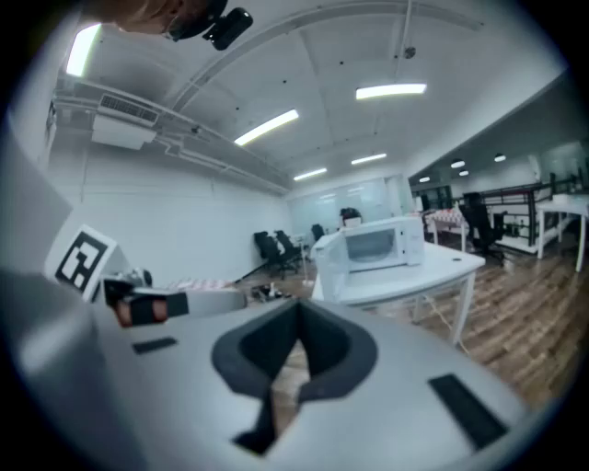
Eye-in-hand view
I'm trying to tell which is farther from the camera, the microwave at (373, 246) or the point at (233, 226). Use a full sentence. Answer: For the microwave at (373, 246) versus the point at (233, 226), the deeper object is the point at (233, 226).
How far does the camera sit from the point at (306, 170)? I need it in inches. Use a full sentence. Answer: Measured from the camera, the point at (306, 170) is 226.9 inches away.
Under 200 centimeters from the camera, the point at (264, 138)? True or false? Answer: false
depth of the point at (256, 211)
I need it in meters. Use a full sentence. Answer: The point at (256, 211) is at a depth of 4.484 meters.
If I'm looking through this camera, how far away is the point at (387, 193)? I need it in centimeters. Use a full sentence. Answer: The point at (387, 193) has a depth from the camera of 493.8 centimeters.
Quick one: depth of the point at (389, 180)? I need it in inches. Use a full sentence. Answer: The camera is separated from the point at (389, 180) by 192.4 inches.
